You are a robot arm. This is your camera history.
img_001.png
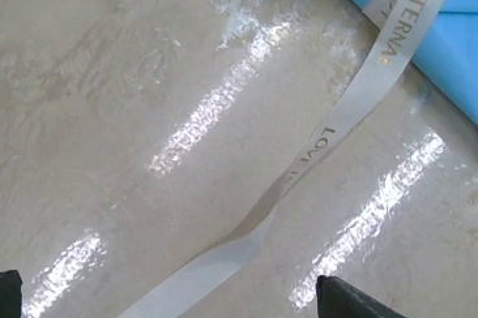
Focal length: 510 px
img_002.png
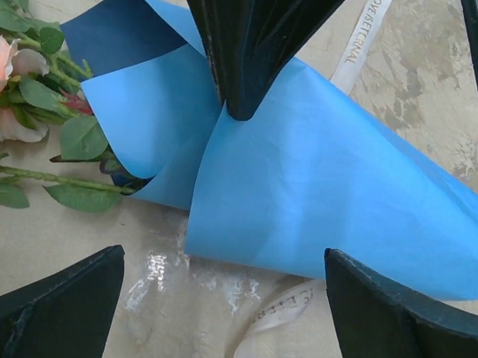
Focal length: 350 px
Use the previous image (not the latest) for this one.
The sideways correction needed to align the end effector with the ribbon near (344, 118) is 4 in right.
